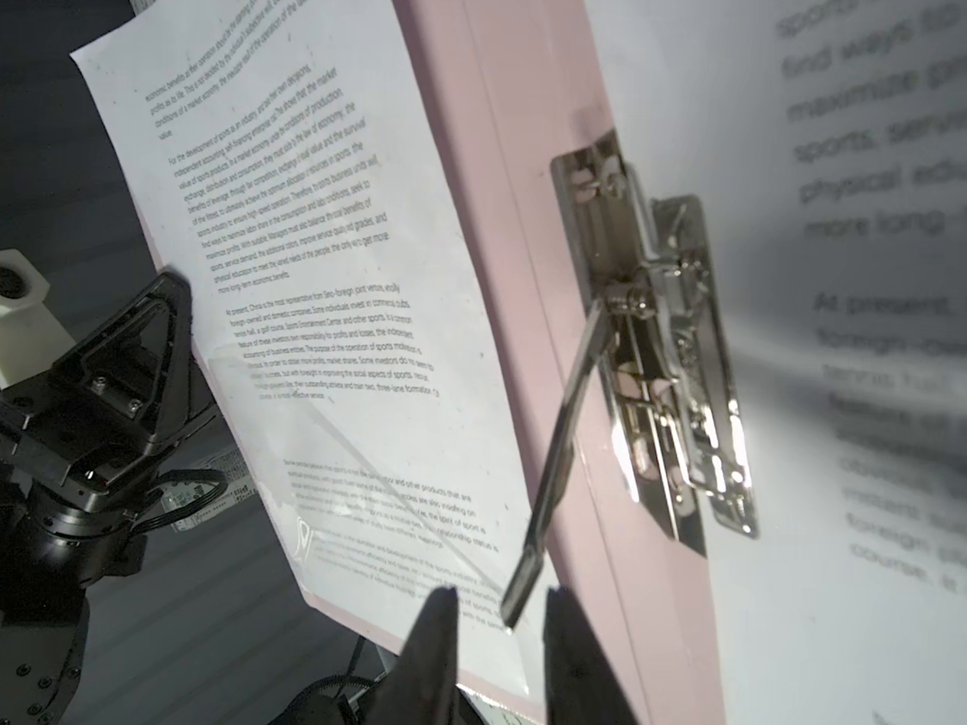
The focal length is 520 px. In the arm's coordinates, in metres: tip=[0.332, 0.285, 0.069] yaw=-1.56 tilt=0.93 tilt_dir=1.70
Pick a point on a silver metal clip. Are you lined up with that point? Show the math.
Silver metal clip: at (653, 341)
Where the gripper would land if lowered straight down: (529, 589)
Error right in the picture ≈ -0.011 m (as if seen from straight overhead; perspective puts the point's pixel right of the landing spot)
Error up in the picture ≈ 0.031 m
Picture right, in the arm's axes = (cos(yaw), sin(yaw)) = (cos(-1.56), sin(-1.56)) = (0.011, -1.000)
Picture up, in the arm's axes = (-sin(yaw), cos(yaw)) = (1.000, 0.011)
Move = error right * picture right + error up * picture up = -0.011 * (0.011, -1.000) + 0.031 * (1.000, 0.011) = (0.031, 0.011) m
New position = tip + move = (0.332, 0.285) + (0.031, 0.011) = (0.363, 0.296) m
Distance to move = sqrt(0.031^2 + 0.011^2) = 0.033 m
Lined up (within 0.02 m)? 0.033 >= 0.02, so no
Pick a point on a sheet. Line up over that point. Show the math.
Sheet: at (255, 86)
Where the gripper would land if lowered straight down: (529, 589)
Error right in the picture ≈ -0.164 m
Error up in the picture ≈ 0.063 m
Picture right, in the arm's axes = (cos(yaw), sin(yaw)) = (cos(-1.56), sin(-1.56)) = (0.011, -1.000)
Picture up, in the arm's axes = (-sin(yaw), cos(yaw)) = (1.000, 0.011)
Move = error right * picture right + error up * picture up = -0.164 * (0.011, -1.000) + 0.063 * (1.000, 0.011) = (0.061, 0.165) m
New position = tip + move = (0.332, 0.285) + (0.061, 0.165) = (0.393, 0.450) m
Distance to move = sqrt(0.061^2 + 0.165^2) = 0.176 m
Lined up before the move (within 0.02 m)? 0.176 >= 0.02, so no
